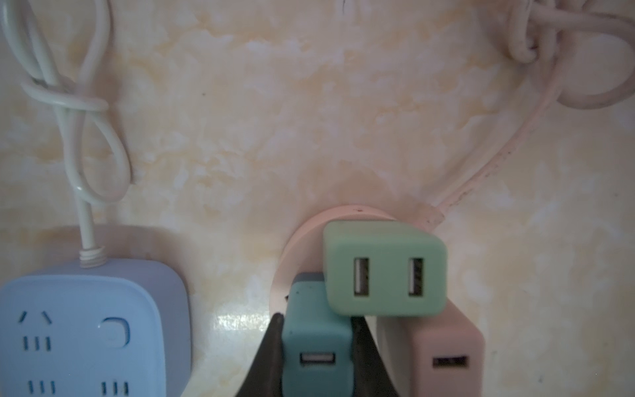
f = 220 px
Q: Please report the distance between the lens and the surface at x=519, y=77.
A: 12.3 cm
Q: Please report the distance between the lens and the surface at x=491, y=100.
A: 12.4 cm
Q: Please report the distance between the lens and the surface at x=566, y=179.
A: 13.1 cm
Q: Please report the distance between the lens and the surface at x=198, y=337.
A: 13.8 cm
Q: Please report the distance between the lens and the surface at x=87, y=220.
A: 12.5 cm
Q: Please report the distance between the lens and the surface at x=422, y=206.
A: 13.1 cm
